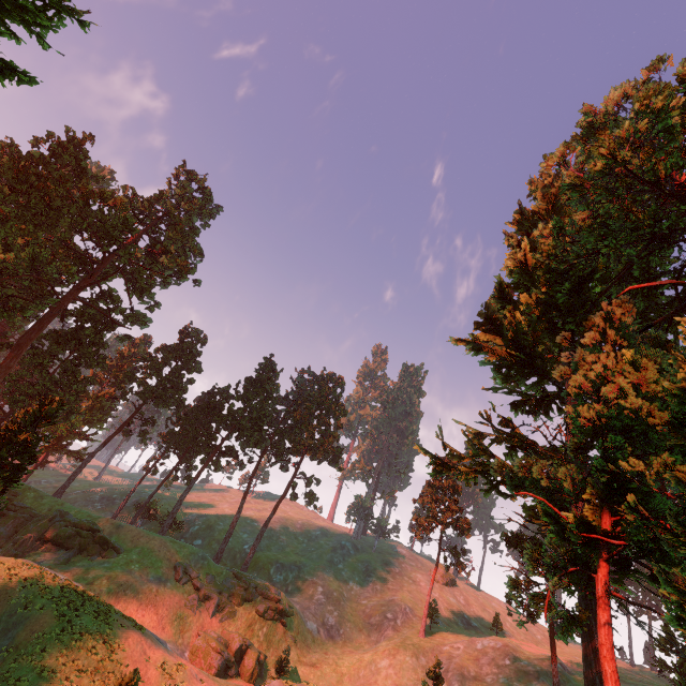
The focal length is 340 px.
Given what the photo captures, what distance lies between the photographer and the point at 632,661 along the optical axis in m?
65.9

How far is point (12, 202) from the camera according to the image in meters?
35.8

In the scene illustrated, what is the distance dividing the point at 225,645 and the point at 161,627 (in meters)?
6.68

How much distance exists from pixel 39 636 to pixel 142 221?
159 ft

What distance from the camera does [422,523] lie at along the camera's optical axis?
49.3 metres

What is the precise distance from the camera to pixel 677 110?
63.2 ft

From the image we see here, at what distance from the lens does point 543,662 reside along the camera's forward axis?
3941 cm

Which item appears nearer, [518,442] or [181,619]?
[518,442]

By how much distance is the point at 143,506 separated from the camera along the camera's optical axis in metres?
49.9

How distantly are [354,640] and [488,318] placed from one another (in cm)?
4466

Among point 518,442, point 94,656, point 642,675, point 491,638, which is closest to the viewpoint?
point 94,656

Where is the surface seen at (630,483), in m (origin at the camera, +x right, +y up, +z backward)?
(15.13, -7.41, -18.03)

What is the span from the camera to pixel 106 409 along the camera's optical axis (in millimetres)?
60781

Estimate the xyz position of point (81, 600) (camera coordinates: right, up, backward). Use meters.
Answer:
(-19.83, -19.59, -26.06)

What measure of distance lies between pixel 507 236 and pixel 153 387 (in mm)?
56038

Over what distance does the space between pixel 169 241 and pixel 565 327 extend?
51042mm

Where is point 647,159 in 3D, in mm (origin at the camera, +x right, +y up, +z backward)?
(25269, 15232, -28422)

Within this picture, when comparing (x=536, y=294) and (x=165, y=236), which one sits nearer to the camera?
(x=536, y=294)

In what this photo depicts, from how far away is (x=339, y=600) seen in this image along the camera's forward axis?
5109 centimetres

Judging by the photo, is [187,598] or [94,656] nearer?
[94,656]

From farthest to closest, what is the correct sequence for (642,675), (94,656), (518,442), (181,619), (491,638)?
1. (642,675)
2. (491,638)
3. (181,619)
4. (518,442)
5. (94,656)

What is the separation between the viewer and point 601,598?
631 inches

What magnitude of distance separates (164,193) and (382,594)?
71.1 m
